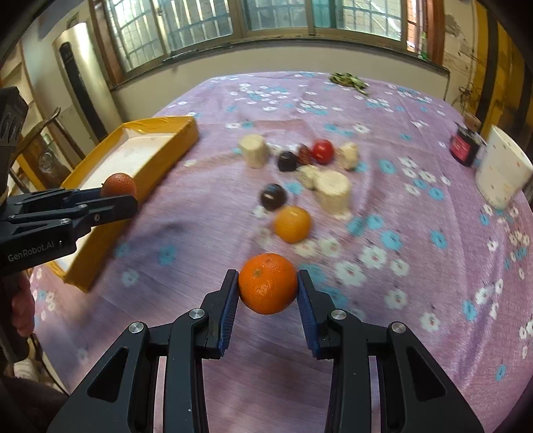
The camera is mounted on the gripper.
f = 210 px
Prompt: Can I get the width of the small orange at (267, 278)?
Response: ~3.1 cm.

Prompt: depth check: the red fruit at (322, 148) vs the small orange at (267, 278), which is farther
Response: The red fruit.

